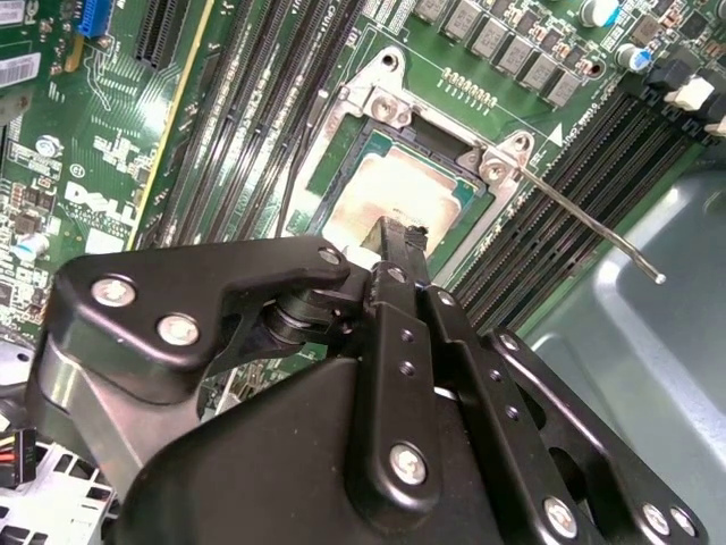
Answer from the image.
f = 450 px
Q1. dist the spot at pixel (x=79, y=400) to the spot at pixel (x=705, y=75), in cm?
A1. approximately 18.9 cm

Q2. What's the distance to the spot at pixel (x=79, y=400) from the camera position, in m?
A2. approximately 0.066 m

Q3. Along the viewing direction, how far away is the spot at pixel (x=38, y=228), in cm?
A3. approximately 17.7 cm

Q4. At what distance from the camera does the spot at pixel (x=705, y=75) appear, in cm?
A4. approximately 14.2 cm

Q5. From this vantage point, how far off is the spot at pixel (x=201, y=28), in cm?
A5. approximately 11.2 cm

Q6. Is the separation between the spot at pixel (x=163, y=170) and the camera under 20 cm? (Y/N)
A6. Y

